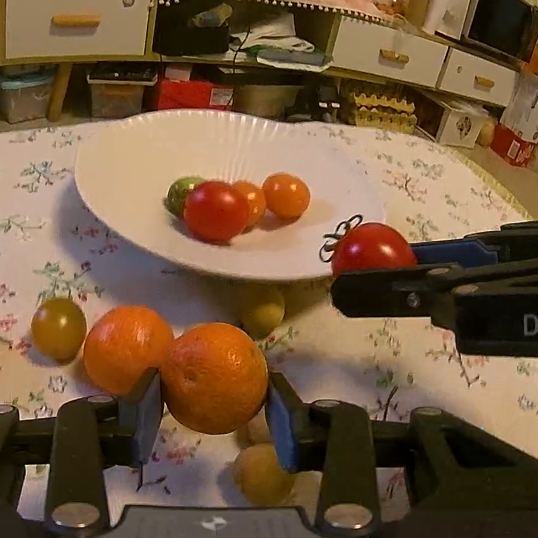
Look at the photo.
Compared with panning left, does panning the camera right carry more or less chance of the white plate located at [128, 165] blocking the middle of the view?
Less.
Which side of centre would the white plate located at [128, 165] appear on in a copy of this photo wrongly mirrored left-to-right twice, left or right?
Left.
